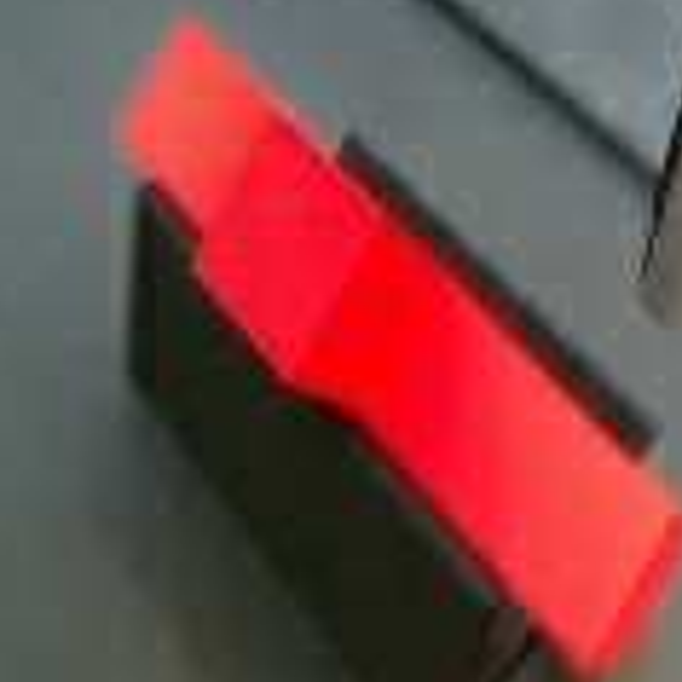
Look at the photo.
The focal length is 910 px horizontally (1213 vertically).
the spot at (210, 187) z distance from camera (centimetres): 22.7
the spot at (465, 101) camera range (centimetres): 39.7
viewer distance to the spot at (176, 251) (centimetres): 22.7
the spot at (459, 164) z-depth (centimetres): 36.4
